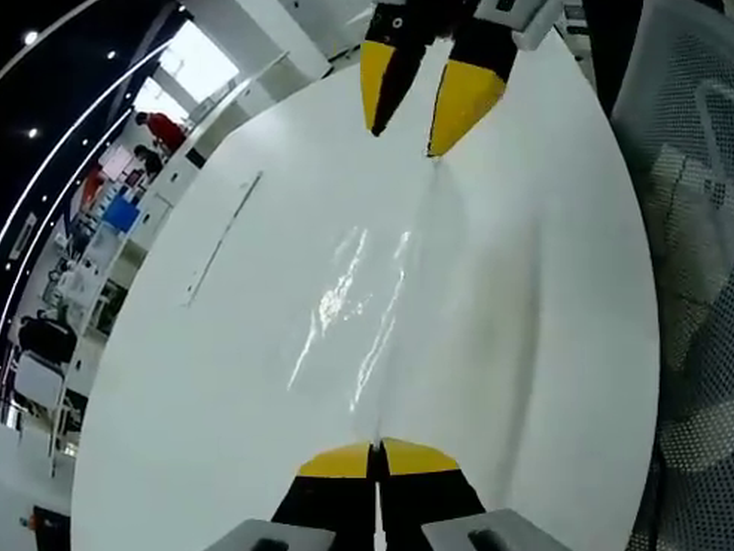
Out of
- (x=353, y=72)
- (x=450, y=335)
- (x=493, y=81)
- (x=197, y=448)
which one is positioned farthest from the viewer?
(x=353, y=72)

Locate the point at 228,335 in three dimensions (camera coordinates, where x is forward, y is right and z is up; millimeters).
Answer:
(356, -170, -72)

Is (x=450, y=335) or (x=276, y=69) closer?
(x=450, y=335)

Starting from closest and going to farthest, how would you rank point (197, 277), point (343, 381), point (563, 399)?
point (563, 399) < point (343, 381) < point (197, 277)

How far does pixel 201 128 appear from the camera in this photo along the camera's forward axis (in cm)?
251.9

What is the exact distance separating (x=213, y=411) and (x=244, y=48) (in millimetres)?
4930

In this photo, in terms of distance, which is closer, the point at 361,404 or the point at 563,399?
the point at 563,399

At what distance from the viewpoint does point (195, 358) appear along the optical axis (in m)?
0.375

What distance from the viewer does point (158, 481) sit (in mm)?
295

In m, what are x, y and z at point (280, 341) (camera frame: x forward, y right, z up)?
(0.300, -0.086, -0.065)

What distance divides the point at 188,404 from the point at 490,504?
36.4 cm

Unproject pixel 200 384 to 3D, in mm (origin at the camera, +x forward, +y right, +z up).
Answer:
(341, -211, -135)

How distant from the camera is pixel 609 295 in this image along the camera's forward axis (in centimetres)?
16.1

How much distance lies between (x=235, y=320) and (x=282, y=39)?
4.262m

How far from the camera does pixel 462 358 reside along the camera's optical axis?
7.82 inches

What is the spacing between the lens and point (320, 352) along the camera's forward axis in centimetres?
26.5

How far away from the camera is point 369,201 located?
0.341 m

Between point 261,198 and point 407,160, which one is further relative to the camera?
point 261,198

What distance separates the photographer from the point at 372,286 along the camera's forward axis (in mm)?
273

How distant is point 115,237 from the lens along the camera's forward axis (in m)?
1.809

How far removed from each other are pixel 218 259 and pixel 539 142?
48.7 cm

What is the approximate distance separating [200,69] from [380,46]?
6.049 meters

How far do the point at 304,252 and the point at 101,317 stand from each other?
4.113m
